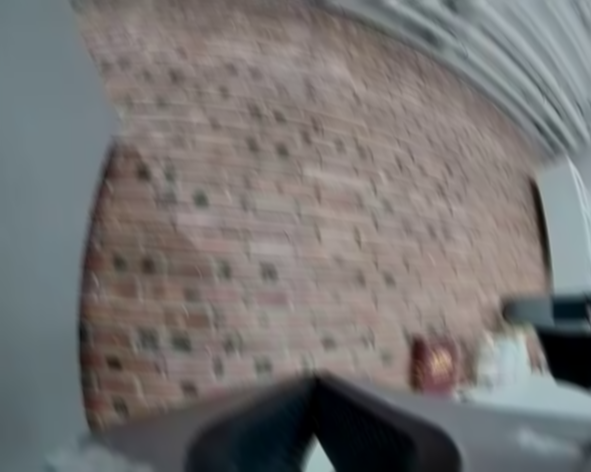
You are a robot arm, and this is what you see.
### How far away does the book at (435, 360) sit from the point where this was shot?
562 millimetres

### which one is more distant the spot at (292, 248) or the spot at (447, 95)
the spot at (447, 95)

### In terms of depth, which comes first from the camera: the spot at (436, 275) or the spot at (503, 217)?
the spot at (436, 275)

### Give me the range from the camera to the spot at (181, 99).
593 millimetres

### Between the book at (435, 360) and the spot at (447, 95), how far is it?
1268 millimetres

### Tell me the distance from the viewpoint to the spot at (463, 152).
888 millimetres

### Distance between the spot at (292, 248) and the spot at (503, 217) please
1094 millimetres

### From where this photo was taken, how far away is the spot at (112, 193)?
494 millimetres

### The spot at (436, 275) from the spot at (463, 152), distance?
648 millimetres

